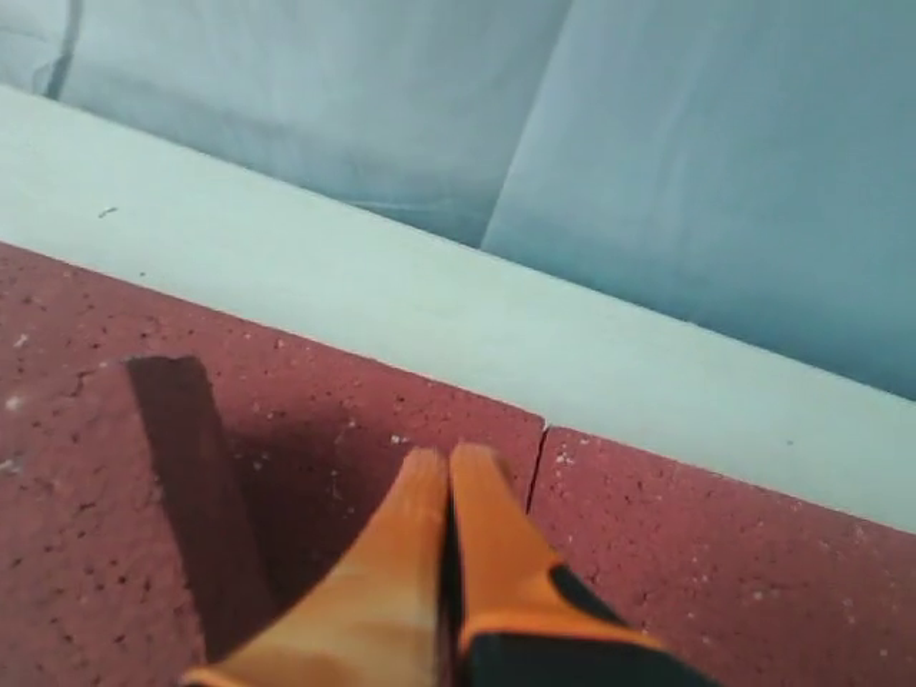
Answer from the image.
left or right from the gripper to the back-row bricks located at <716, 557> ... Right
fingertip advance needed to reach the back-row bricks located at <716, 557> ... 8 cm
Vertical direction from the gripper axis to the back-row bricks located at <716, 557> in wrist view ... Down
